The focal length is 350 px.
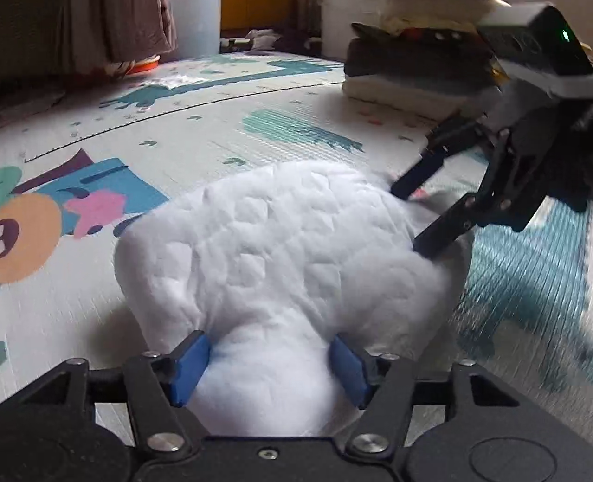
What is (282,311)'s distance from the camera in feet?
0.494

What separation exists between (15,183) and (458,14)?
73.1 cm

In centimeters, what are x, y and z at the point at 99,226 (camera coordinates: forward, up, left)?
(26.0, 1.5, 16.8)

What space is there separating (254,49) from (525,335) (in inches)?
58.96

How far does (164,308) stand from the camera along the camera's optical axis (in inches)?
5.67

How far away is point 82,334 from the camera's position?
0.172 metres

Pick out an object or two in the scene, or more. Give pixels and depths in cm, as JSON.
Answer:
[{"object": "play mat", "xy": [545, 297], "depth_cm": 22.3}, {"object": "white quilted garment", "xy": [281, 260], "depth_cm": 16.9}]

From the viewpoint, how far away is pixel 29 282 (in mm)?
201

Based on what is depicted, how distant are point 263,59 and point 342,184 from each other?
1.077m

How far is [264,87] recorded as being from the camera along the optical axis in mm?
688

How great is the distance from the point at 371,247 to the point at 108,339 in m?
0.159

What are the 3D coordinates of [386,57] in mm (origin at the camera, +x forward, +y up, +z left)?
(520, 315, -159)

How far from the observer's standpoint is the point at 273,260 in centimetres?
16.8

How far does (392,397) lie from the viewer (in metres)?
0.076

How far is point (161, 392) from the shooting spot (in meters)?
0.074

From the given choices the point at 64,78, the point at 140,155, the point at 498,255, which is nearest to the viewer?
the point at 498,255

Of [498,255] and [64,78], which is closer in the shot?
[498,255]

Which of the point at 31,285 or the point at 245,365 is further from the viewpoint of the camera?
the point at 31,285
